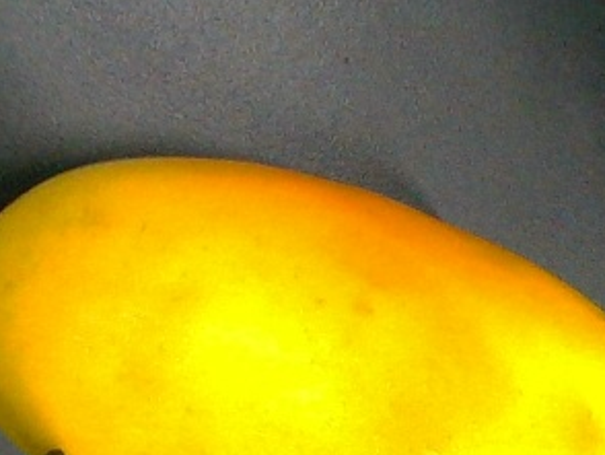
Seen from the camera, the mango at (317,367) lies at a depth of 10 centimetres.
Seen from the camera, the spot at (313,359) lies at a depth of 10 centimetres.
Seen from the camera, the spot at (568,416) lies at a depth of 11 centimetres.
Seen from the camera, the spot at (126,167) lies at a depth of 12 centimetres.
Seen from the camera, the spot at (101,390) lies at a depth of 10 centimetres.
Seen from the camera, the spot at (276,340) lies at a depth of 10 centimetres.
